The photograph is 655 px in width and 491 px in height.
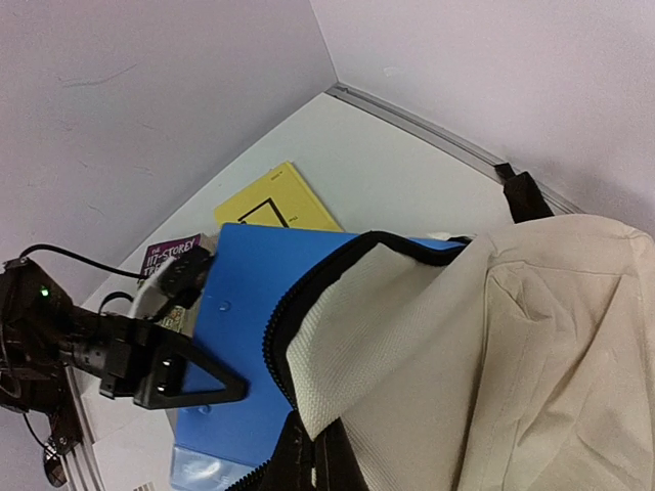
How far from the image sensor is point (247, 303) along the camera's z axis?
0.277 m

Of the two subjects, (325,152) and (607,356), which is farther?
(325,152)

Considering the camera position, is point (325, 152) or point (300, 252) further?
point (325, 152)

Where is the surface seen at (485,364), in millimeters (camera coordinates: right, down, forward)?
(132, 95, 250)

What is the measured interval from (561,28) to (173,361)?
0.469 metres

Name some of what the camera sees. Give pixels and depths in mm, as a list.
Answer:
- yellow booklet (276, 199): 522 mm

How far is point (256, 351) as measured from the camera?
0.262m

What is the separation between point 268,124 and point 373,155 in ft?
0.799

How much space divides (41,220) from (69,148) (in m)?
0.134

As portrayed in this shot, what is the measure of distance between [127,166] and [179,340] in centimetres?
40.0

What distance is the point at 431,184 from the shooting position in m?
0.469

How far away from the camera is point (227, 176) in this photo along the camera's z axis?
2.005 ft

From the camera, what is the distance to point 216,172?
0.645 m

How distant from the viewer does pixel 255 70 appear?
22.42 inches

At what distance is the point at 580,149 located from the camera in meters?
0.333

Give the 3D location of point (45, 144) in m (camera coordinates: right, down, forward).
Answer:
(-0.416, -0.154, 0.408)

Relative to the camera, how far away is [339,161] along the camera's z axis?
54.3 cm

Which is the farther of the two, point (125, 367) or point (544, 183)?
point (544, 183)
